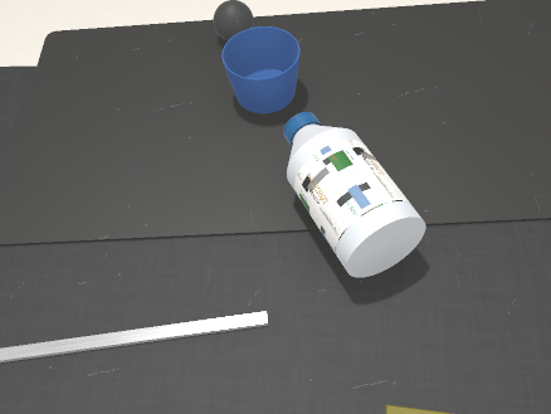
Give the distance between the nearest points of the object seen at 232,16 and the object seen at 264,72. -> 1.4 in
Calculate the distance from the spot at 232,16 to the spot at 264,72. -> 2.5 in
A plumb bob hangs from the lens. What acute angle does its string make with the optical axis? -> 35 degrees
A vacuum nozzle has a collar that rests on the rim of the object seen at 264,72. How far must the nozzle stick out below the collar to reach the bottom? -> 1.8 in
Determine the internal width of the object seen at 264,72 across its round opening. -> 2.6 in
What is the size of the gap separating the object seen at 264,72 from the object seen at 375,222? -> 1.8 in
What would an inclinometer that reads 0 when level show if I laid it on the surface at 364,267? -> 90 degrees
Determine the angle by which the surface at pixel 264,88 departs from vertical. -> 7 degrees
